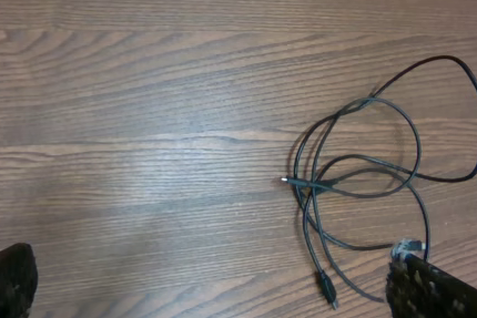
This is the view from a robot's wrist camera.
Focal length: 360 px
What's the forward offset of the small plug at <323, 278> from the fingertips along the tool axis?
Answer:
approx. 9.0 inches
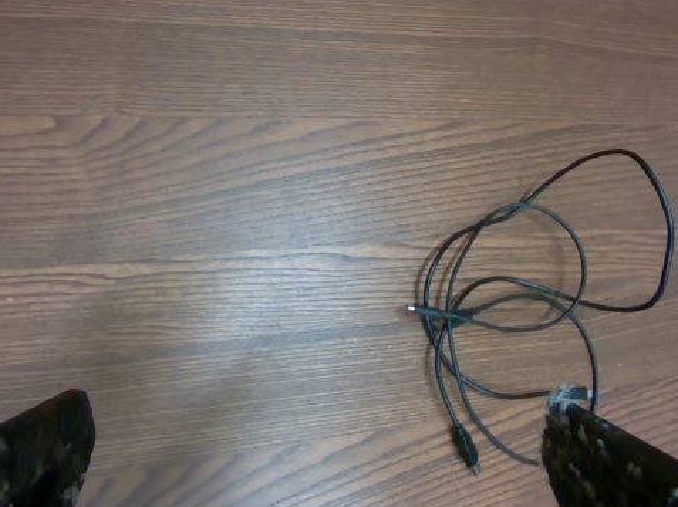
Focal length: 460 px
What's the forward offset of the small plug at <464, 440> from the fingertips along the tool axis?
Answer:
approx. 8.9 inches
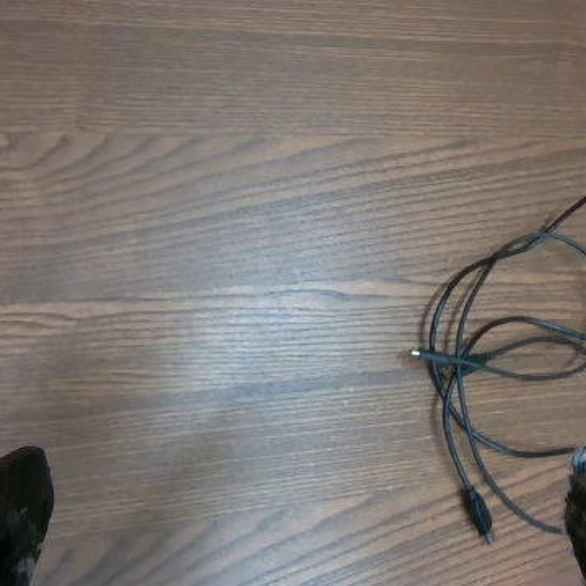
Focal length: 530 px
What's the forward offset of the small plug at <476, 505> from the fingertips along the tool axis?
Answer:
approx. 8.9 inches
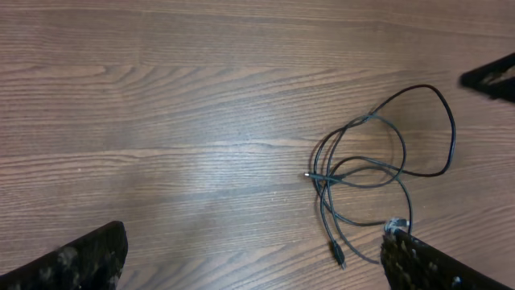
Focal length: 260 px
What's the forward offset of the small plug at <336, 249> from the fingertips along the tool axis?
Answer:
approx. 8.9 inches
